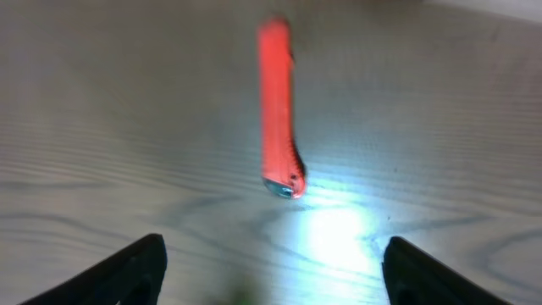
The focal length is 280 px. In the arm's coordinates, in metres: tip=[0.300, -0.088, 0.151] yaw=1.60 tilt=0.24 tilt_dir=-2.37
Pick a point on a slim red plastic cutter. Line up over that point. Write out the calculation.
Slim red plastic cutter: pixel (283, 169)
Where the gripper would land: (301, 142)
Offset right in the image: about -0.014 m
Offset up in the image: about -0.023 m
Image right, in the arm's axes = (cos(yaw), sin(yaw)) = (cos(1.60), sin(1.60)) = (-0.029, 1.000)
Image up, in the arm's axes = (-sin(yaw), cos(yaw)) = (-1.000, -0.029)
Move = offset right * image right + offset up * image up = -0.014 * (-0.029, 1.000) + (-0.023) * (-1.000, -0.029) = (0.023, -0.013) m
Goal = tip + move = (0.300, -0.088) + (0.023, -0.013) = (0.323, -0.101) m
Length of the move = sqrt(0.023^2 + (-0.013)^2) = 0.026 m
Lined up before moving (within 0.02 m)? 0.026 >= 0.02, so no
